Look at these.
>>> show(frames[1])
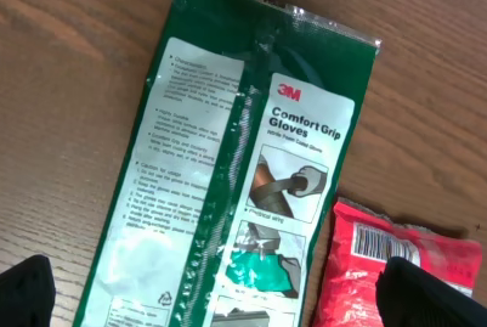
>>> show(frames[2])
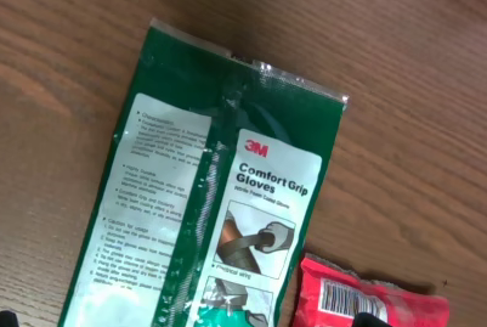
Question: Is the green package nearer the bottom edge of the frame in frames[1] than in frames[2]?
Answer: No

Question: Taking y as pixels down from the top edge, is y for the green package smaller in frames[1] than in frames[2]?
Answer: Yes

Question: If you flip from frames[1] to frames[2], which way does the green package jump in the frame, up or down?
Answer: Down

